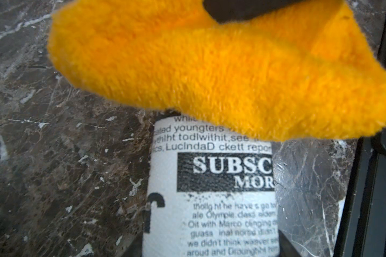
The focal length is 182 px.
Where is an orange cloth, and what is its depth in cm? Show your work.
Location: (218, 60)
Endpoints: (50, 58), (375, 58)
Size in pixels = 375 - 50 = 325 px
Real size ~ 13.2 cm
Depth = focal length * real size / size in pixels = 182 * 13.2 / 325 = 7.4 cm
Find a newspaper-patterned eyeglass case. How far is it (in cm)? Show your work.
Location: (213, 214)
Endpoints: (148, 207), (277, 216)
Size in pixels = sqrt((277 - 148)**2 + (216 - 207)**2) = 129 px
Real size ~ 5.5 cm
Depth = focal length * real size / size in pixels = 182 * 5.5 / 129 = 7.8 cm
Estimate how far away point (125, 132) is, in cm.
17.6
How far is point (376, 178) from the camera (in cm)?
19.4
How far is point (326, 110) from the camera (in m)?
0.07
